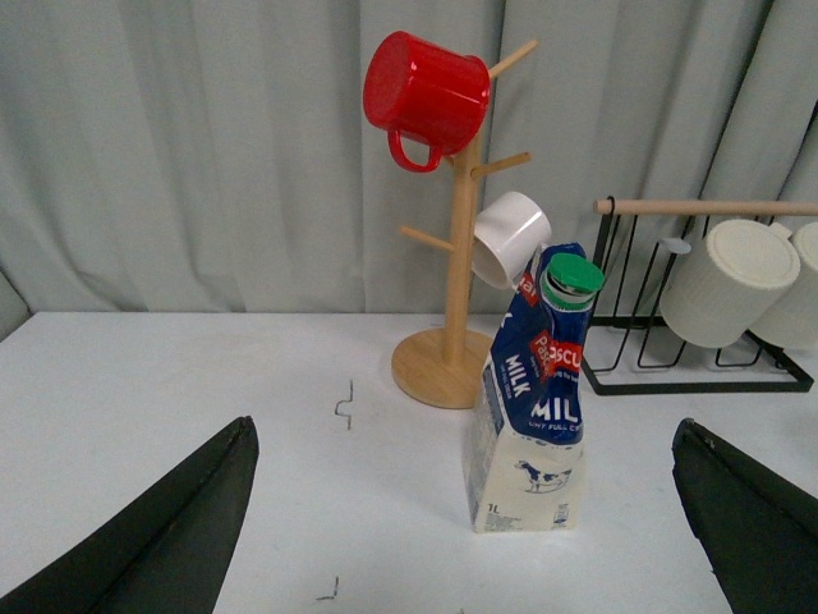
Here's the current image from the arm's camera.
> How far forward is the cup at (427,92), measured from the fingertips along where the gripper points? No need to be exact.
About 0.30 metres along the axis.
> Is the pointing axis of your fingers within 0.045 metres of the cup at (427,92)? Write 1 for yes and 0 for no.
1
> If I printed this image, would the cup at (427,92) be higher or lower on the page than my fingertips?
In the image, the cup at (427,92) appears higher than the fingertips.
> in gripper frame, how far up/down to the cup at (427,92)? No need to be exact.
Shift 0.03 metres up.
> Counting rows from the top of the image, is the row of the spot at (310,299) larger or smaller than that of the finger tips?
The row number is smaller for the spot at (310,299).
